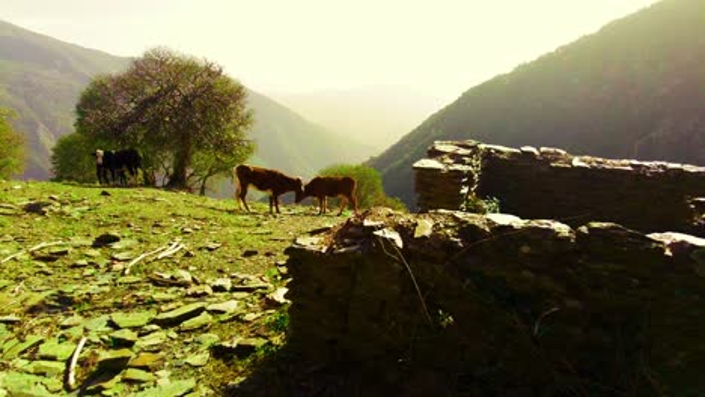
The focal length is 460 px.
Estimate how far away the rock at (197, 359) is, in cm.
636.7
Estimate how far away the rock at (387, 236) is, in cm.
575.8
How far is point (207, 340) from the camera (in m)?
6.87
